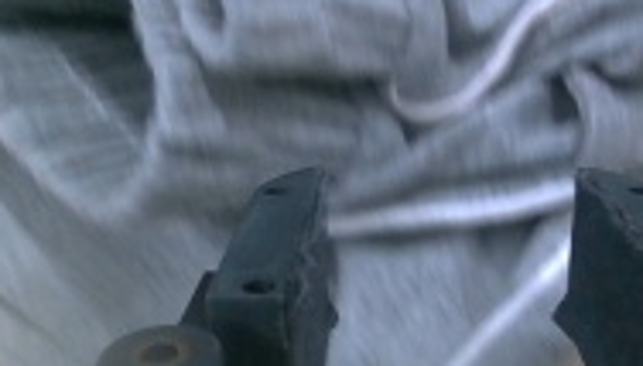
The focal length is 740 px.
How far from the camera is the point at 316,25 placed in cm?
11.8

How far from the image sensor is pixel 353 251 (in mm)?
124

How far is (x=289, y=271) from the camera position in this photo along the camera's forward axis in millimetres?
77

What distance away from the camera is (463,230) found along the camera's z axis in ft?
0.417

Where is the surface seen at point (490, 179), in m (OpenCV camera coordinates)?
(0.030, -0.001, 0.127)

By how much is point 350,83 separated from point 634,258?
0.206ft

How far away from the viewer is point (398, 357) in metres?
0.113

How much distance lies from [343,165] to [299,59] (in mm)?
19

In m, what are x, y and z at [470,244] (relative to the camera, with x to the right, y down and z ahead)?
(0.026, 0.011, 0.126)

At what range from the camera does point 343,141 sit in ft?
0.412

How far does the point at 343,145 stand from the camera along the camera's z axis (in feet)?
0.412

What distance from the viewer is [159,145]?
0.119m

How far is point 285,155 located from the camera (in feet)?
0.404

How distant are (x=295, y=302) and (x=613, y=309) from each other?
0.037m

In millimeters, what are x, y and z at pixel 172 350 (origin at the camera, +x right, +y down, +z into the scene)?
(-14, 16, 71)

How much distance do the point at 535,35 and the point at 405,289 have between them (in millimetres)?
49

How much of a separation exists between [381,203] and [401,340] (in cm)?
2.3
